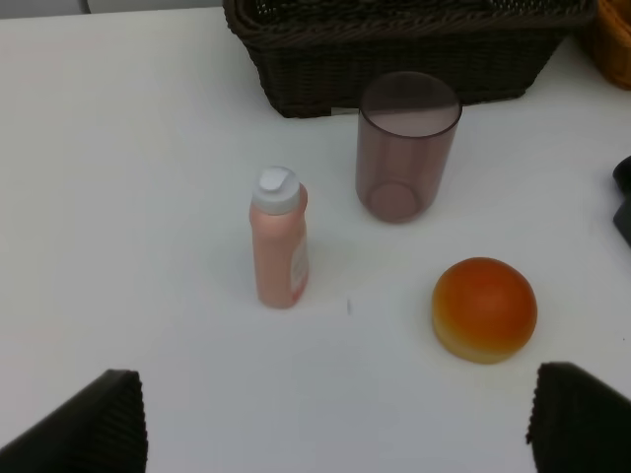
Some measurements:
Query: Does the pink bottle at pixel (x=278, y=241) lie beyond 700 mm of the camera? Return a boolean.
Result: False
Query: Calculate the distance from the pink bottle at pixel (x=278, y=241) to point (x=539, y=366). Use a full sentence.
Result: Measured point to point, the pink bottle at pixel (x=278, y=241) and point (x=539, y=366) are 194 mm apart.
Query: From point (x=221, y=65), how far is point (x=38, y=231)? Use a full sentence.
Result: The real-world distance between point (x=221, y=65) and point (x=38, y=231) is approximately 231 mm.
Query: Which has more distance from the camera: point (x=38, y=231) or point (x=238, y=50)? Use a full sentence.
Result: Between point (x=238, y=50) and point (x=38, y=231), the object deeper in the scene is point (x=238, y=50).
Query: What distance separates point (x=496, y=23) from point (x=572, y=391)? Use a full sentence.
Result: distance from point (x=496, y=23) to point (x=572, y=391) is roughly 407 mm
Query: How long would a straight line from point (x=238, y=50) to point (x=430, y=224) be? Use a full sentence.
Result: The distance separating point (x=238, y=50) and point (x=430, y=224) is roughly 267 mm.
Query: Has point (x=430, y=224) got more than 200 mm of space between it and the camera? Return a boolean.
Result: True
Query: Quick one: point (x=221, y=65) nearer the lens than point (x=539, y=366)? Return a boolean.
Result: False
